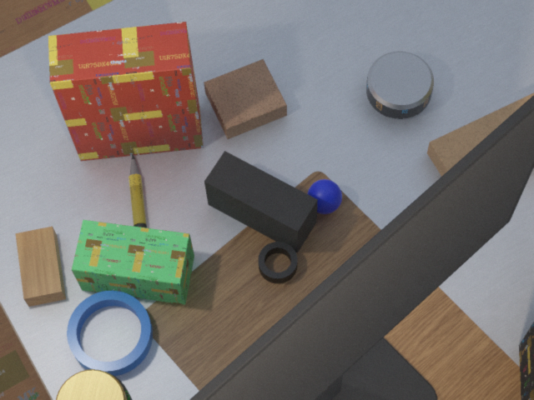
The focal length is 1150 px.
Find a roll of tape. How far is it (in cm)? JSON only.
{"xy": [96, 305], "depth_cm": 136.6}
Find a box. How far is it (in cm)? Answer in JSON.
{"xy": [245, 98], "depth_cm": 145.9}
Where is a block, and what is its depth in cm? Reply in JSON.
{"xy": [261, 201], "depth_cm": 135.7}
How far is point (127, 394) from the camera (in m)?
1.224
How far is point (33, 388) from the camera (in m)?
2.207
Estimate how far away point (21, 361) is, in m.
2.229
